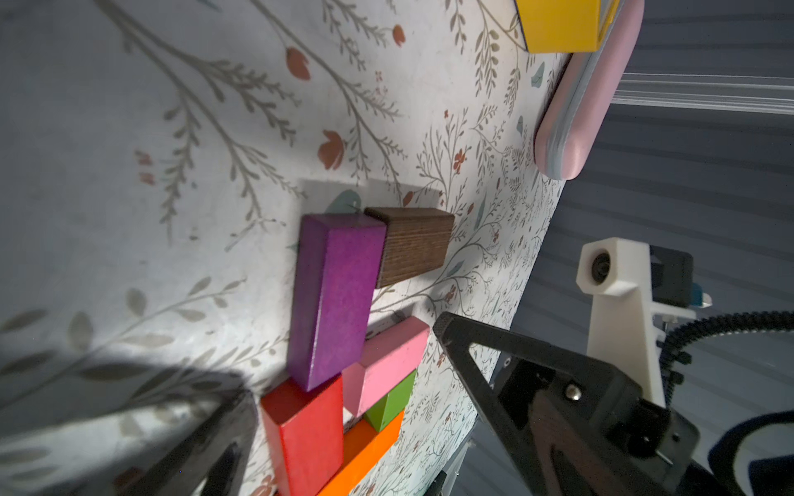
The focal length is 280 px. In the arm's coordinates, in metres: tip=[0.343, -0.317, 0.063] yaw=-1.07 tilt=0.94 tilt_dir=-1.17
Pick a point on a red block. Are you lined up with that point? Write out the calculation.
Red block: pixel (305, 434)
Where the gripper would land, going straight down: (340, 363)
Offset right in the image ≈ -0.019 m
Offset up in the image ≈ -0.020 m
Image right, in the arm's axes = (cos(yaw), sin(yaw)) = (cos(-1.07), sin(-1.07)) = (0.480, -0.877)
Image up, in the arm's axes = (-sin(yaw), cos(yaw)) = (0.877, 0.480)
Move = offset right × image right + offset up × image up = -0.019 × (0.480, -0.877) + (-0.020) × (0.877, 0.480) = (-0.027, 0.007) m
New position = tip + move = (0.343, -0.317) + (-0.027, 0.007) = (0.316, -0.310) m
Distance to move = √((-0.027)² + 0.007²) = 0.028 m
Lined up (within 0.02 m)? 0.028 ≥ 0.02, so no
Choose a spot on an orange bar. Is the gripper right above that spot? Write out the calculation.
Orange bar: pixel (366, 456)
Where the gripper would land, going straight down: (340, 363)
Offset right in the image ≈ 0.008 m
Offset up in the image ≈ -0.085 m
Image right, in the arm's axes = (cos(yaw), sin(yaw)) = (cos(-1.07), sin(-1.07)) = (0.480, -0.877)
Image up, in the arm's axes = (-sin(yaw), cos(yaw)) = (0.877, 0.480)
Move = offset right × image right + offset up × image up = 0.008 × (0.480, -0.877) + (-0.085) × (0.877, 0.480) = (-0.071, -0.048) m
New position = tip + move = (0.343, -0.317) + (-0.071, -0.048) = (0.272, -0.365) m
Distance to move = √((-0.071)² + (-0.048)²) = 0.086 m
Lined up (within 0.02 m)? 0.086 ≥ 0.02, so no
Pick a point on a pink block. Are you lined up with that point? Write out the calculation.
Pink block: pixel (387, 364)
Where the gripper would land, going straight down: (340, 363)
Offset right in the image ≈ 0.026 m
Offset up in the image ≈ -0.026 m
Image right, in the arm's axes = (cos(yaw), sin(yaw)) = (cos(-1.07), sin(-1.07)) = (0.480, -0.877)
Image up, in the arm's axes = (-sin(yaw), cos(yaw)) = (0.877, 0.480)
Move = offset right × image right + offset up × image up = 0.026 × (0.480, -0.877) + (-0.026) × (0.877, 0.480) = (-0.010, -0.035) m
New position = tip + move = (0.343, -0.317) + (-0.010, -0.035) = (0.333, -0.352) m
Distance to move = √((-0.010)² + (-0.035)²) = 0.036 m
Lined up (within 0.02 m)? 0.036 ≥ 0.02, so no
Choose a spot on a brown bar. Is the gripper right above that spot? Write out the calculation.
Brown bar: pixel (414, 248)
Where the gripper would land, going straight down: (340, 363)
Offset right in the image ≈ 0.047 m
Offset up in the image ≈ 0.028 m
Image right, in the arm's axes = (cos(yaw), sin(yaw)) = (cos(-1.07), sin(-1.07)) = (0.480, -0.877)
Image up, in the arm's axes = (-sin(yaw), cos(yaw)) = (0.877, 0.480)
Move = offset right × image right + offset up × image up = 0.047 × (0.480, -0.877) + 0.028 × (0.877, 0.480) = (0.047, -0.028) m
New position = tip + move = (0.343, -0.317) + (0.047, -0.028) = (0.390, -0.345) m
Distance to move = √(0.047² + (-0.028)²) = 0.055 m
Lined up (within 0.02 m)? 0.055 ≥ 0.02, so no
